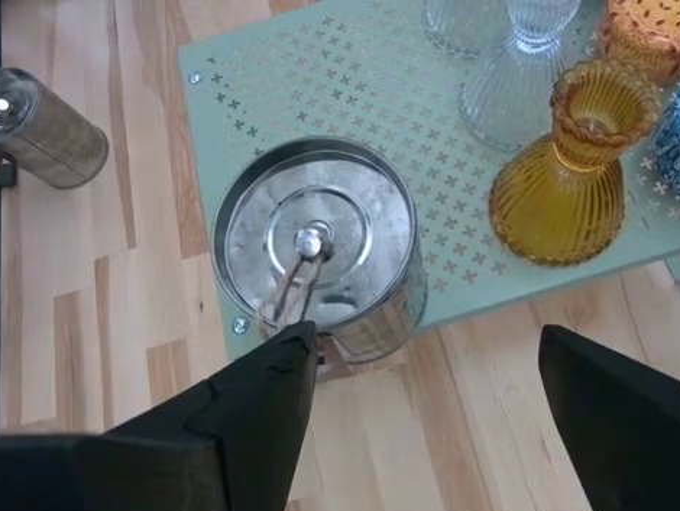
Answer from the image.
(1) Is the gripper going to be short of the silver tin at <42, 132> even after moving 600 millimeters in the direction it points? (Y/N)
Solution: N
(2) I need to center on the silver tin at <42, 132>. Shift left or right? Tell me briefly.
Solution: From what I can see, left.
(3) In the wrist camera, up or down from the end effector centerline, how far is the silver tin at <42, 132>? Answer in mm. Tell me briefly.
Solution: Around 19 millimeters up, I think.
